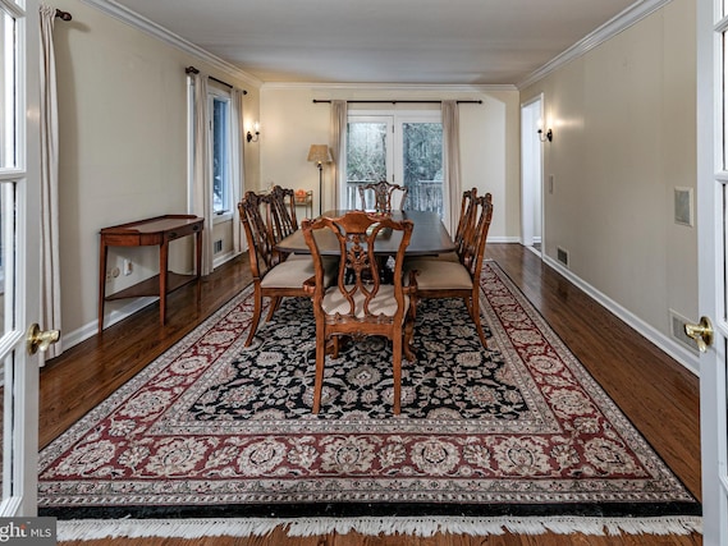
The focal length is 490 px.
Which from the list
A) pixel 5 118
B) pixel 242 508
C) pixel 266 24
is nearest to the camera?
pixel 5 118

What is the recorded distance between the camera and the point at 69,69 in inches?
134

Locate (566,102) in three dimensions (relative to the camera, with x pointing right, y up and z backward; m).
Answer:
(2.22, 1.87, -5.32)

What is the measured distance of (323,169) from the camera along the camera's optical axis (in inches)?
306

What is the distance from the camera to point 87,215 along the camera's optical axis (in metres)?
3.64

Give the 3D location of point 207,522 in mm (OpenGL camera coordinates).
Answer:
(-540, -865, -1718)

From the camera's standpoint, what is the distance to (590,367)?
9.74ft

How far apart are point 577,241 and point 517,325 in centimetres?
179

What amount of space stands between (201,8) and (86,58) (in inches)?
38.2

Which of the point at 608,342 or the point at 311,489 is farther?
the point at 608,342

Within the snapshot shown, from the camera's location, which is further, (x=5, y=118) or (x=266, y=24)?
(x=266, y=24)

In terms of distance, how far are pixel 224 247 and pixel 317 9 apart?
358cm

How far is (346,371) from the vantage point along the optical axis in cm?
299

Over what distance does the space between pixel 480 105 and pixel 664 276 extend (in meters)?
5.09

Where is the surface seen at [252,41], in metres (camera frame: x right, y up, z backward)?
(-1.13, 2.35, -5.02)

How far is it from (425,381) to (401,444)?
0.68m

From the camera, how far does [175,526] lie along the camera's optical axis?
5.59ft

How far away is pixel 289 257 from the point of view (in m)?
4.20

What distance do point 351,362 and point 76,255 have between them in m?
2.12

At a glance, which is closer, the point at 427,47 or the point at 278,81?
the point at 427,47

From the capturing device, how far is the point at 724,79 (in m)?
0.92

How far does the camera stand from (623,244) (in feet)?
13.0

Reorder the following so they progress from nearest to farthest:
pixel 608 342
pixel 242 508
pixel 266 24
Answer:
pixel 242 508
pixel 608 342
pixel 266 24
